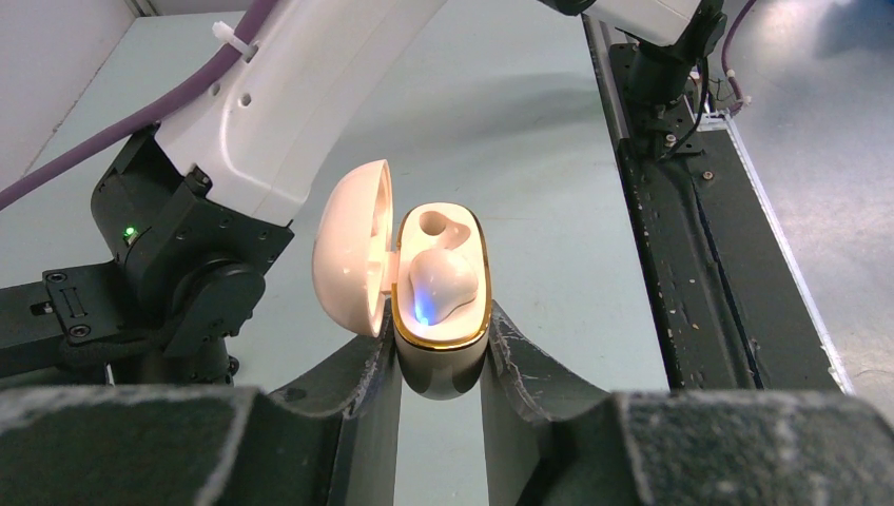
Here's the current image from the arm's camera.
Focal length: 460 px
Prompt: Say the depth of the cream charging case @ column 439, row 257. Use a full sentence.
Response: The cream charging case @ column 439, row 257 has a depth from the camera of 4.0 in.

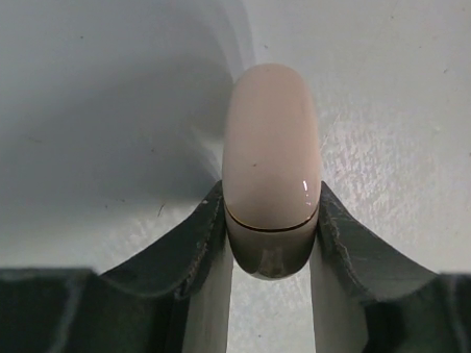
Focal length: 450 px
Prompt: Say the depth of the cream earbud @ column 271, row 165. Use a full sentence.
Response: The cream earbud @ column 271, row 165 has a depth from the camera of 3.9 in.

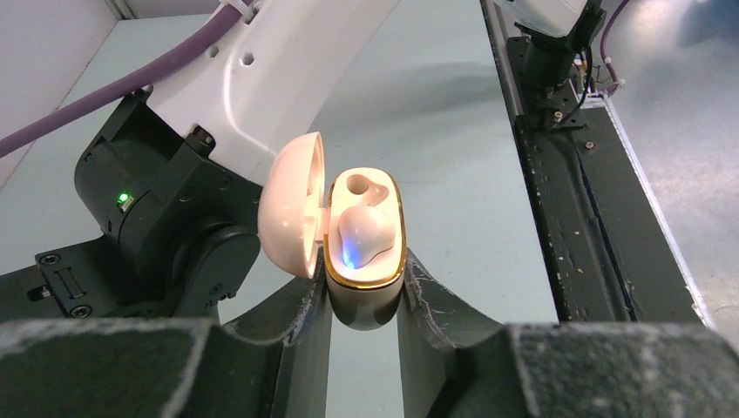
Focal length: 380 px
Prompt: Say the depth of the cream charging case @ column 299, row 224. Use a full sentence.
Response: The cream charging case @ column 299, row 224 has a depth from the camera of 3.6 in.

